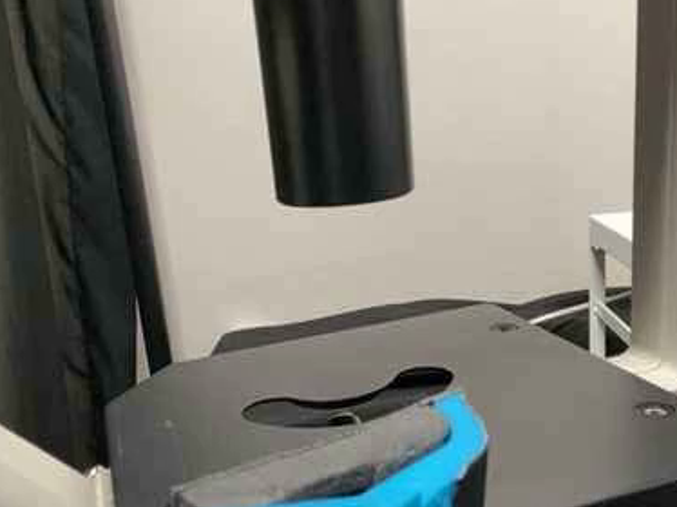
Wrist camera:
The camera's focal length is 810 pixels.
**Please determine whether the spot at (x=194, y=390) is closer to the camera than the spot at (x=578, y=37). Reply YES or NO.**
YES

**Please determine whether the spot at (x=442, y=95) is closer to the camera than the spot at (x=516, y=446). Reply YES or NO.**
NO

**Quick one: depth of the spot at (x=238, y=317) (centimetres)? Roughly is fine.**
98 cm.

